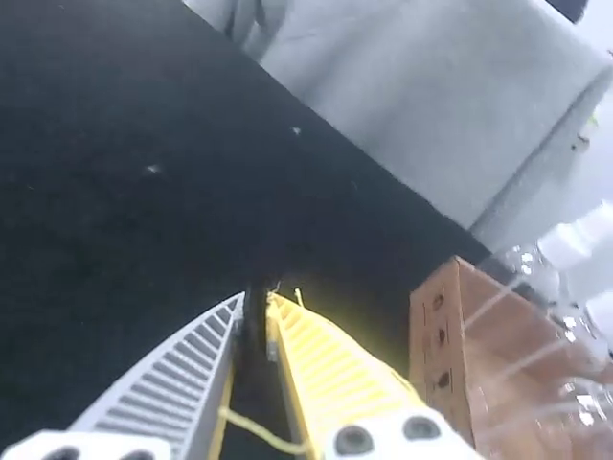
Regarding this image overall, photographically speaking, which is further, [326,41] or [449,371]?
[326,41]

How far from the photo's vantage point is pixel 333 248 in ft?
1.109

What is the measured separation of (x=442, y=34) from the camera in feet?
1.756

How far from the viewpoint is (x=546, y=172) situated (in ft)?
2.099

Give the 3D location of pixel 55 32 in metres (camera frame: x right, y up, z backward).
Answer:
(-0.186, 0.149, -0.337)

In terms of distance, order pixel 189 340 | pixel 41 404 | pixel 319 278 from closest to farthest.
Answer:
pixel 189 340 < pixel 41 404 < pixel 319 278

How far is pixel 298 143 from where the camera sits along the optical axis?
0.410 meters

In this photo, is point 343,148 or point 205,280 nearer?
point 205,280

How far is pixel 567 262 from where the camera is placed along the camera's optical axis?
0.254m

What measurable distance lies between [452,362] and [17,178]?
26.2 centimetres

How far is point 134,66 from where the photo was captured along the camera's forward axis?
1.164 ft

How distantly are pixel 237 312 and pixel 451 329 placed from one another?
0.621ft

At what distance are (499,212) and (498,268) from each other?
0.427m

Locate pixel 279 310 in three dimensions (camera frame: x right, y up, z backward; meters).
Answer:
(-0.005, -0.025, -0.128)

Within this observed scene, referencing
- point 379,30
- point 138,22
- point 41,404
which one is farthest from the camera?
point 379,30

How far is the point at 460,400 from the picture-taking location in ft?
0.745

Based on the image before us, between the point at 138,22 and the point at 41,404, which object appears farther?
the point at 138,22

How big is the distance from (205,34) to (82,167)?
25.2 centimetres

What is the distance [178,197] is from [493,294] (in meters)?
0.222

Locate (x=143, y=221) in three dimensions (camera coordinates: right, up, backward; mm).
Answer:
(-91, 2, -260)

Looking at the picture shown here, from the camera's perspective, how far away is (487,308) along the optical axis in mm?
303

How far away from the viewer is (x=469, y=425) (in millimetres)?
212

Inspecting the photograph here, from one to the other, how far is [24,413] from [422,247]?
33.1cm
